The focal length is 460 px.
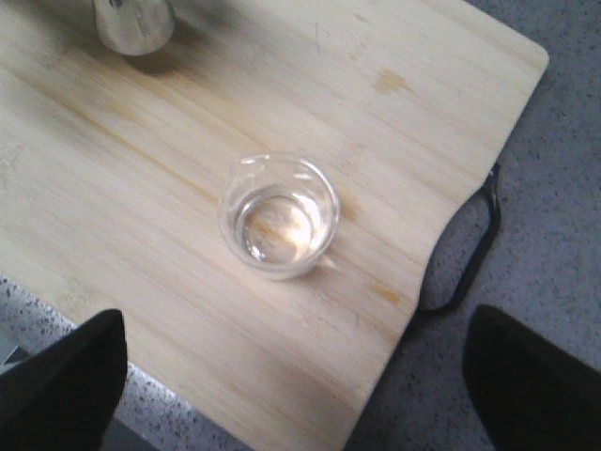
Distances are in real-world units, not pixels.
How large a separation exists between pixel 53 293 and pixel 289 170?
13.3 centimetres

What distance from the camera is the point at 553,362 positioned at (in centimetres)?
8.2

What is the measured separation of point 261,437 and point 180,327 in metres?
0.064

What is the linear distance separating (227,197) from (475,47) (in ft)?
0.580

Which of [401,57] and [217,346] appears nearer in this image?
[217,346]

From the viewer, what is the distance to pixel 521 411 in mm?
86

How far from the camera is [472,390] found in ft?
0.333

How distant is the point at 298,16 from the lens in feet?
0.912

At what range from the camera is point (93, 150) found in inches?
9.63

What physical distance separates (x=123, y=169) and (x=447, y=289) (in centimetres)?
18.9

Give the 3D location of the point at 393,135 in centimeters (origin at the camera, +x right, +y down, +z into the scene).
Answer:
(5.2, -4.6, 26.4)

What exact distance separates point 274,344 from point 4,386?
16.1 centimetres

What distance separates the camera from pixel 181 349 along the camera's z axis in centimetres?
22.3

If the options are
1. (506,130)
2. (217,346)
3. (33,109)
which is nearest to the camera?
(217,346)

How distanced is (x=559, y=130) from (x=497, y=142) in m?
0.057

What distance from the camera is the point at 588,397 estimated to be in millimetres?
72

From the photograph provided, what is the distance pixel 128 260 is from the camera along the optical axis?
23.1cm

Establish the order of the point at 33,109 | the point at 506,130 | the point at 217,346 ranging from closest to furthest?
the point at 217,346 → the point at 33,109 → the point at 506,130

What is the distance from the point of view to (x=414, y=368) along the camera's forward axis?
0.249 meters

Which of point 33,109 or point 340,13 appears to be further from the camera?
point 340,13

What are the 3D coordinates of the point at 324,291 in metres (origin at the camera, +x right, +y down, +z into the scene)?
(0.011, 0.039, 0.237)

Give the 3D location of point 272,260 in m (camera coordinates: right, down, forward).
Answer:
(-0.016, 0.023, 0.238)

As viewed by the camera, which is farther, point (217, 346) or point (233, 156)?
point (233, 156)
